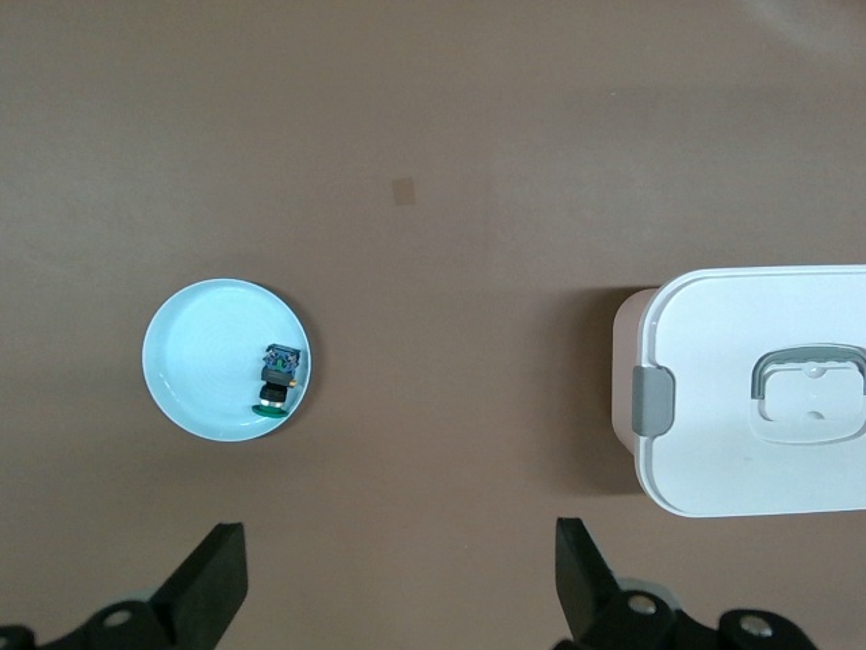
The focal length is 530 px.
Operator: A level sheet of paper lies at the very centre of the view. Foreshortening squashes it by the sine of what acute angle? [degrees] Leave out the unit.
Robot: 84
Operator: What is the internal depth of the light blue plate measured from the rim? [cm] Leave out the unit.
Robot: 1.6
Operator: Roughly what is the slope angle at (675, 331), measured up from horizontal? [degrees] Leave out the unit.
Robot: 2
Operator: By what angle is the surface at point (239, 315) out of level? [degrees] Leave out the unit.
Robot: 2
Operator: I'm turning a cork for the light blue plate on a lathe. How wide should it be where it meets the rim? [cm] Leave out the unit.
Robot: 17.6
